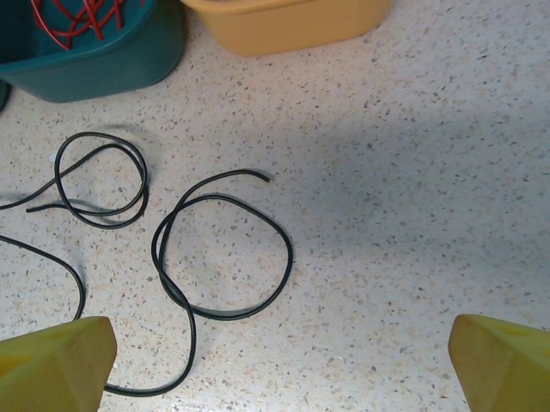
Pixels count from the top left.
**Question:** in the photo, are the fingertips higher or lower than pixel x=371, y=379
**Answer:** higher

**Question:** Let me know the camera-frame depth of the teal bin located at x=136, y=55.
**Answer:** 22.9cm

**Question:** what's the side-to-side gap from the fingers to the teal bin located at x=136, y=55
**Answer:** left by 9.8cm

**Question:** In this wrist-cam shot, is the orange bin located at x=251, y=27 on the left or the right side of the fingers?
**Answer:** left

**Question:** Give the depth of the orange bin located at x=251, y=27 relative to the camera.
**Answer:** 21.9cm

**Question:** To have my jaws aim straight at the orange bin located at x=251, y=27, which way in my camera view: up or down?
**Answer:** up

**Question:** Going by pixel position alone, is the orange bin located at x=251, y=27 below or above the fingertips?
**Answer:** above

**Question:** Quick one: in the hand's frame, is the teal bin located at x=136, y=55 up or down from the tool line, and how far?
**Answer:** up by 6.6cm

